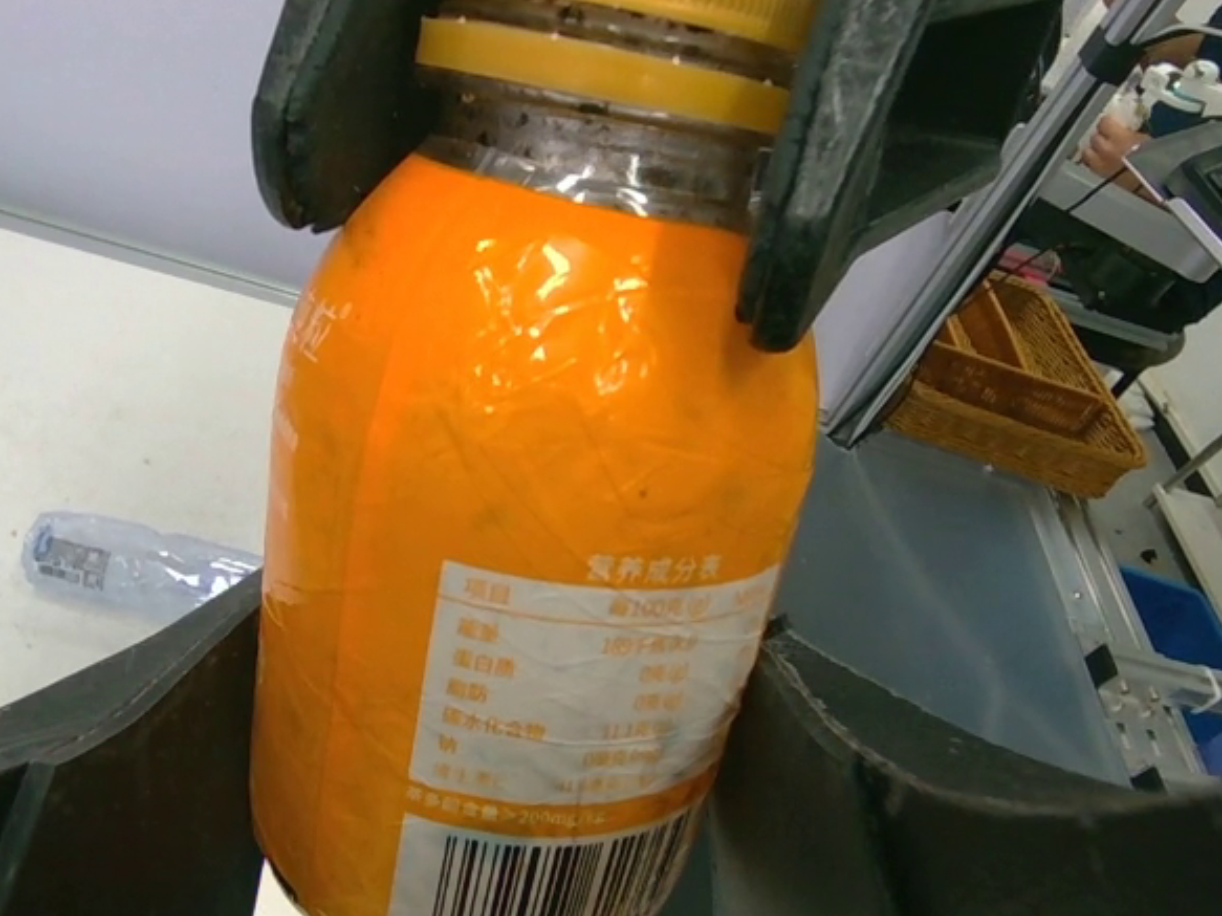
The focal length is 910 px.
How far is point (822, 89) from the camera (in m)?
0.073
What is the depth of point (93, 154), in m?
0.839
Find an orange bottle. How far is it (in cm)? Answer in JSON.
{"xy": [543, 539], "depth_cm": 8.1}
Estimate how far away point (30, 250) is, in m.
0.808
